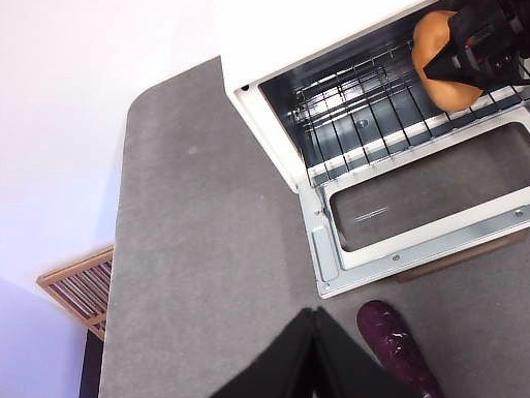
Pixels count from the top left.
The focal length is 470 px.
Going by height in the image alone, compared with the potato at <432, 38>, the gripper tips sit lower.
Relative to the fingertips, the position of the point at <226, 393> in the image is lower.
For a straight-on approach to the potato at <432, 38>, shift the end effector 11.1 centimeters right and 8.3 centimeters up.
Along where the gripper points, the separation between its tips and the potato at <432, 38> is 37.2 centimeters.
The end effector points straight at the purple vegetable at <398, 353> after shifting 7.5 centimeters right and 17.8 centimeters down.
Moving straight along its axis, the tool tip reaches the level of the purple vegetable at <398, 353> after 24.6 centimeters.
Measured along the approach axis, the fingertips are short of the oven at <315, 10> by 38.8 centimeters.
